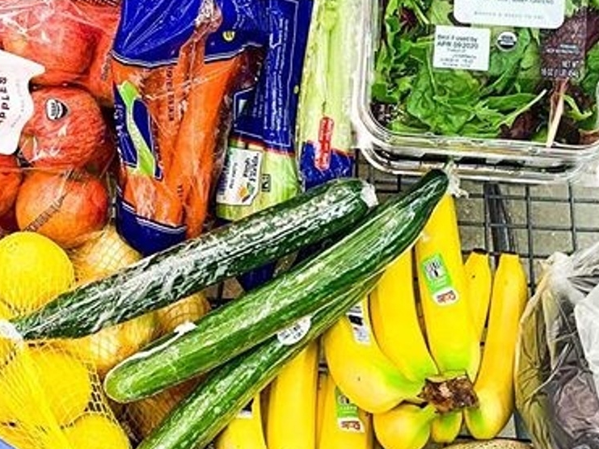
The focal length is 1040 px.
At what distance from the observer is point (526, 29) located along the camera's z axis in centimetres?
89

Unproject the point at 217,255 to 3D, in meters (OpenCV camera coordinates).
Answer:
(-0.07, 0.03, 0.85)

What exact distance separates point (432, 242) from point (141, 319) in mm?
263

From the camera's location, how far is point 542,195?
1083mm

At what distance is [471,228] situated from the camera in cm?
111

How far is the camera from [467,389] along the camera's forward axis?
850 mm

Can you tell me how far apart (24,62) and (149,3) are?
0.40 feet

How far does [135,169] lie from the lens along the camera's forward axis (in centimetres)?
90

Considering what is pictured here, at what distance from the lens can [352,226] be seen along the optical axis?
0.88 m

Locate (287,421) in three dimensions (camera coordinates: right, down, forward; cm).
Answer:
(-1, 17, 89)

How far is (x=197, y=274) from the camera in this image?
33.3 inches

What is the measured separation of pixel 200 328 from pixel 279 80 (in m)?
0.25

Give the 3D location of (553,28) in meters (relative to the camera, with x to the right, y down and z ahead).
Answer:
(0.22, -0.17, 0.89)

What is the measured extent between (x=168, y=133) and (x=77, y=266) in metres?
0.14

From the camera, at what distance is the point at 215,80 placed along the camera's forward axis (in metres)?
0.89

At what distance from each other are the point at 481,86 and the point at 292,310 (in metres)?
0.26

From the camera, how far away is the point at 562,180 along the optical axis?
0.96 metres

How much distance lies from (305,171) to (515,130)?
0.19 metres
